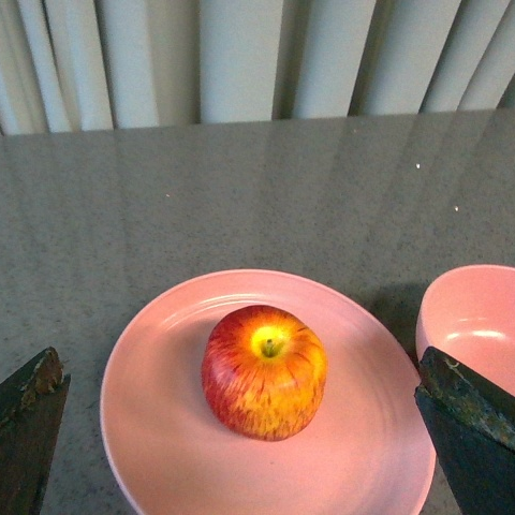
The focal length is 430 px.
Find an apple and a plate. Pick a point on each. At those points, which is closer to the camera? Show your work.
Apple: at (265, 371), depth ≈ 22.0 cm
Plate: at (163, 451), depth ≈ 24.9 cm
Depths: 22.0 < 24.9
Closer: apple
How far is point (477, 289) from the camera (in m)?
0.303
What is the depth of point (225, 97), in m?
0.546
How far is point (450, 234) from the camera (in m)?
0.417
